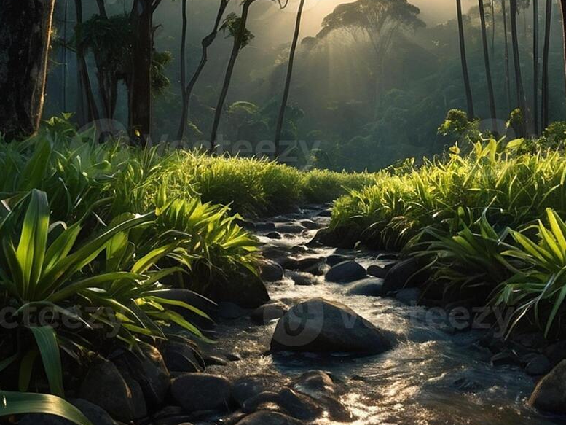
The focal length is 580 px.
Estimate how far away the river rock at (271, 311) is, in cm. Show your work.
Endpoints: (251, 320), (286, 304)
Actual span ≈ 27.1 cm
Span in the image = √((286 - 251)² + (320 - 304)²) = 38 px
Distance from the camera = focal length · actual span / span in the image = 580 · 27.1 / 38 = 413.6 cm
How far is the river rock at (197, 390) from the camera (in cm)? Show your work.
Endpoints: (169, 392), (233, 388)
Actual span ≈ 28.1 cm
Span in the image = √((233 - 169)² + (392 - 388)²) = 64 px
Distance from the camera = focal length · actual span / span in the image = 580 · 28.1 / 64 = 254.7 cm
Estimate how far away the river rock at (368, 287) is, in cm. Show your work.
Endpoints: (346, 289), (385, 290)
Actual span ≈ 33.6 cm
Span in the image = √((385 - 346)² + (290 - 289)²) = 39 px
Distance from the camera = focal length · actual span / span in the image = 580 · 33.6 / 39 = 499.7 cm
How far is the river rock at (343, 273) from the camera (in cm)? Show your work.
Endpoints: (324, 279), (365, 268)
Actual span ≈ 40.6 cm
Span in the image = √((365 - 324)² + (279 - 268)²) = 42 px
Distance from the camera = focal length · actual span / span in the image = 580 · 40.6 / 42 = 560.7 cm
